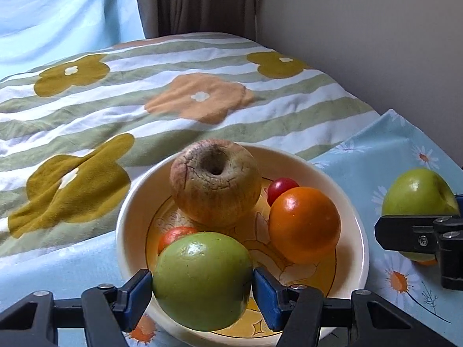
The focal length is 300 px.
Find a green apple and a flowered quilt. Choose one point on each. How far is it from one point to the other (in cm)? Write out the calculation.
Green apple: at (202, 275), depth ≈ 13.2 cm
Flowered quilt: at (21, 168), depth ≈ 57.8 cm
Difference in the image plane ≈ 43.0 cm
Depth difference = 57.8 - 13.2 = 44.6 cm
Total distance = √(difference in the image plane² + depth difference²) = √(43.0² + 44.6²) = 62.0 cm
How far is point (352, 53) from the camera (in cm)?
84.8
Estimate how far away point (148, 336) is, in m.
0.196
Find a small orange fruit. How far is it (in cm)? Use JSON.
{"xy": [305, 223], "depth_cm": 19.9}
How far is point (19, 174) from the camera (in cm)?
56.5
